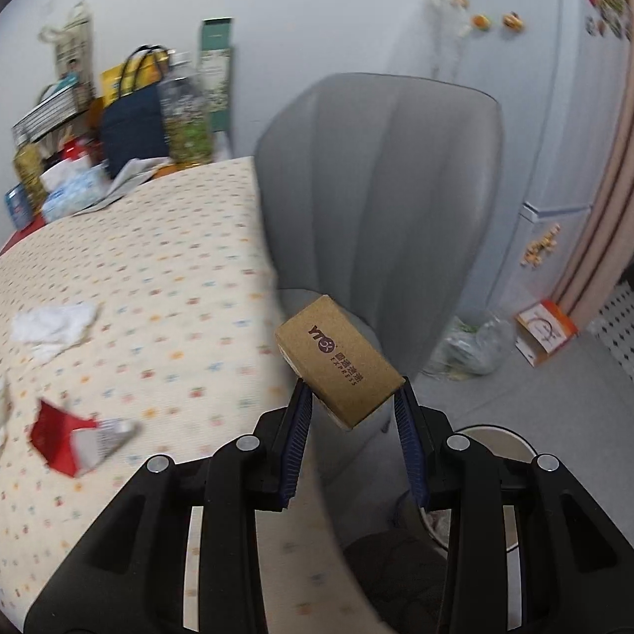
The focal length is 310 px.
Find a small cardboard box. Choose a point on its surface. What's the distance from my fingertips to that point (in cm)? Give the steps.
Where the fingertips would meet: at (350, 389), depth ≈ 13.1 cm
Small cardboard box: at (319, 342), depth ≈ 11.0 cm
Forward = object depth - fingertip depth = 11.0 - 13.1 = -2.1 cm
Right of the fingertips ≈ -1.1 cm
Down from the fingertips ≈ -2.3 cm
Total distance = √(forward² + right² + down²) = √((-2.1)² + (-1.1)² + (-2.3)²) = 3.3 cm
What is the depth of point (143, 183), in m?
0.443
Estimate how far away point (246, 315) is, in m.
0.220
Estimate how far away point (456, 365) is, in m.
0.965
